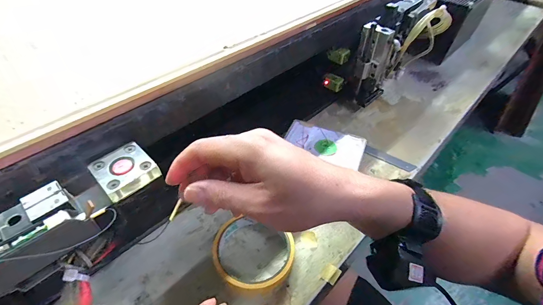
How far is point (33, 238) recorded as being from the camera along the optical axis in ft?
0.56

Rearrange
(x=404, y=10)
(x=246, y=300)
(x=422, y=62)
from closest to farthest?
(x=246, y=300) → (x=404, y=10) → (x=422, y=62)

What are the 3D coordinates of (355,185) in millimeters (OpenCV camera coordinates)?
(67, 26, 223)

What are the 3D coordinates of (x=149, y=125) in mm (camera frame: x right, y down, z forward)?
(-112, -25, 257)

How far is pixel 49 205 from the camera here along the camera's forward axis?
18.3cm

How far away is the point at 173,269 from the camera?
311 millimetres

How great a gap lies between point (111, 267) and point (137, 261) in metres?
0.03

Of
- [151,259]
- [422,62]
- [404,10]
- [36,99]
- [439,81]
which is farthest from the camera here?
[422,62]

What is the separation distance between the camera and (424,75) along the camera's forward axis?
60.7 centimetres

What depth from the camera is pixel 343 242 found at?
334 mm

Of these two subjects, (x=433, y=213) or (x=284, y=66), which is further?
(x=284, y=66)

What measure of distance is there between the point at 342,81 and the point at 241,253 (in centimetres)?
31.2

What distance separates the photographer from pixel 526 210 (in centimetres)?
122.0

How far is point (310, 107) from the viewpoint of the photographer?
504 millimetres

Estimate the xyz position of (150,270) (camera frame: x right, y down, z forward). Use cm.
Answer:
(-13.3, 13.0, 30.8)

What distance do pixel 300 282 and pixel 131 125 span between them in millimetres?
232

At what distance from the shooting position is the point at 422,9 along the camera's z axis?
1.402ft

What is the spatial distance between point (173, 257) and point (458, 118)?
505 millimetres

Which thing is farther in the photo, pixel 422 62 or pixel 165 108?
pixel 422 62

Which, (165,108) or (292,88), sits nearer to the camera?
(165,108)

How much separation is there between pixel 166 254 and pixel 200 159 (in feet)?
0.53

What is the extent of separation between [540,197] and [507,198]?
0.379 feet

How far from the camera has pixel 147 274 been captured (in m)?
0.30
